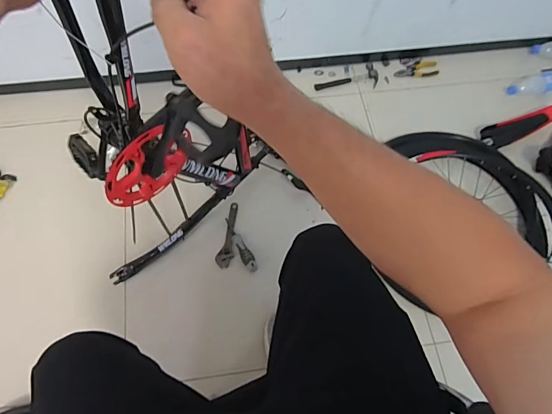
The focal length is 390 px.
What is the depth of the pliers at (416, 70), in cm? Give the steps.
Opposite edges: (394, 72), (438, 73)
Actual size across the view ≈ 15.7 cm
Size in the image = √((438 − 394)² + (73 − 72)²) = 44 px
Distance = focal length × actual size / size in the image = 390 × 15.7 / 44 = 139.2 cm
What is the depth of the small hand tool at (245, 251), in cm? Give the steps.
Opposite edges: (233, 234), (255, 271)
Actual size across the view ≈ 12.3 cm
Size in the image = √((255 − 233)² + (271 − 234)²) = 43 px
Distance = focal length × actual size / size in the image = 390 × 12.3 / 43 = 111.6 cm
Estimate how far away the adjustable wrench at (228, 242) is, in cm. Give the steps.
Opposite edges: (237, 204), (220, 268)
Actual size across the view ≈ 19.3 cm
Size in the image = √((237 − 220)² + (268 − 204)²) = 66 px
Distance = focal length × actual size / size in the image = 390 × 19.3 / 66 = 114.0 cm
